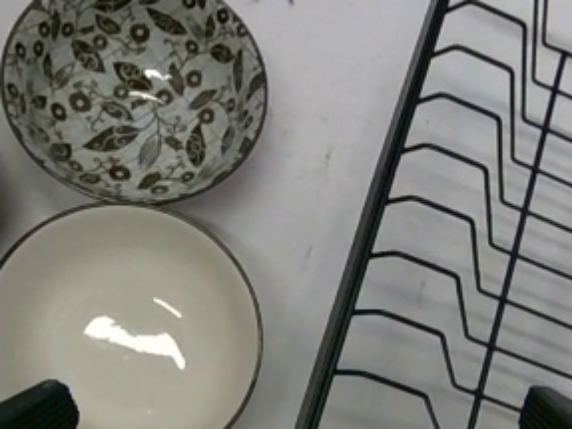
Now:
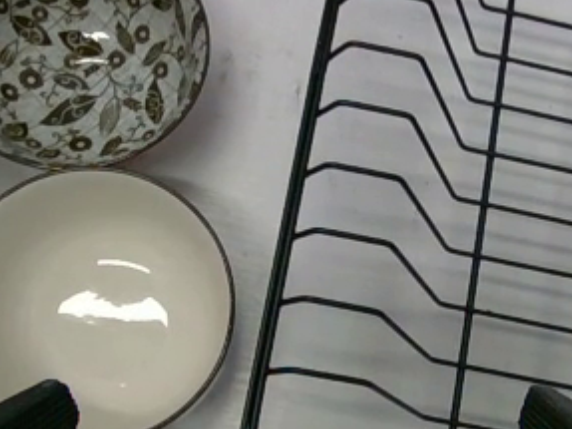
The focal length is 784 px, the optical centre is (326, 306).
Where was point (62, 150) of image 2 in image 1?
[102, 177]
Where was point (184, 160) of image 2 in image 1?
[219, 206]
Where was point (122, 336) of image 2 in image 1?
[134, 366]
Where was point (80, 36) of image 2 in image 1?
[133, 70]
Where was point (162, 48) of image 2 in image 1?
[211, 96]
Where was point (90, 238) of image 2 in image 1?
[123, 268]
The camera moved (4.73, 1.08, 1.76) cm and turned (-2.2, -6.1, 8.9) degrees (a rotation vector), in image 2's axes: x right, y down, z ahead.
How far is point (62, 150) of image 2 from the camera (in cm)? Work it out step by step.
Same point in image 1: (102, 177)
Lens distortion: small
Without the rotation = (102, 177) rotated by (2.2, 6.1, -8.9) degrees = (170, 179)
Shift in x = 170 − 62 = 108 px
Pixels from centre = 170 − 326 = -156 px
Depth = (focal length × move right − pixels from centre × move ahead) ÷ shift = (784 × 4.73 − (-156) × 1.76) ÷ 108 = (3708.32 − (-274.56)) ÷ 108 = 3982.88 ÷ 108 = 36.9 cm
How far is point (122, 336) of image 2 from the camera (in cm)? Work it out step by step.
Same point in image 1: (134, 366)
Lens distortion: small
Without the rotation = (134, 366) rotated by (2.2, 6.1, -8.9) degrees = (230, 357)
Shift in x = 230 − 122 = 108 px
Pixels from centre = 230 − 326 = -96 px
Depth = (focal length × move right − pixels from centre × move ahead) ÷ shift = (784 × 4.73 − (-96) × 1.76) ÷ 108 = (3708.32 − (-168.96)) ÷ 108 = 3877.28 ÷ 108 = 35.9 cm
